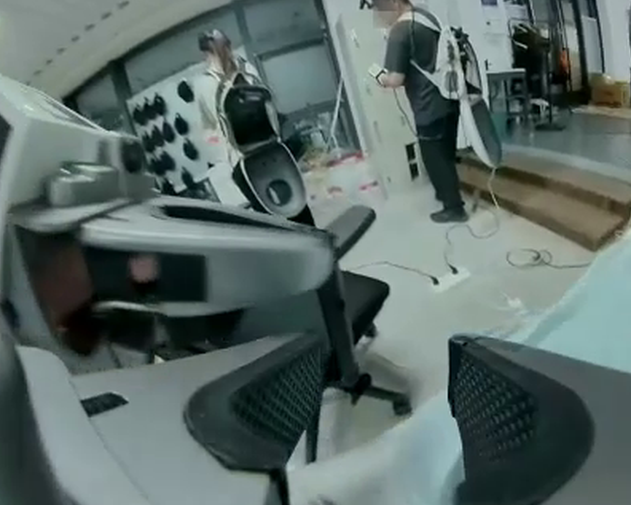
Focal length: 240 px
Pixel (493, 96) has a depth from the camera of 1.98 meters.
The segment joining pixel (493, 96) and pixel (569, 53) has a length of 2.71 meters.
The z-distance from the camera to pixel (222, 195) is 2.42 meters.
The camera is separated from pixel (502, 67) by 1.89 meters.
Pixel (462, 156) lies at roughly 2.07 meters from the camera.
The distance from the camera to pixel (423, 153) comes out to 1.36 meters.
